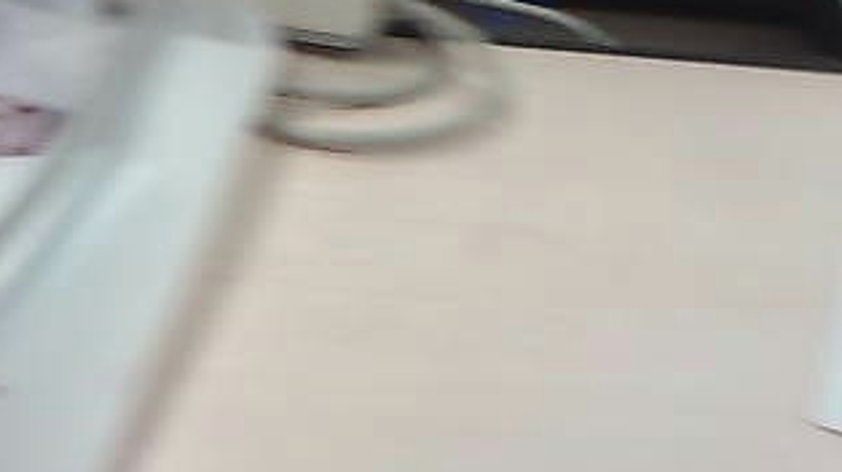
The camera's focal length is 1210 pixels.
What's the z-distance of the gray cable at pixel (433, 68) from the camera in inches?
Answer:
20.9 inches.
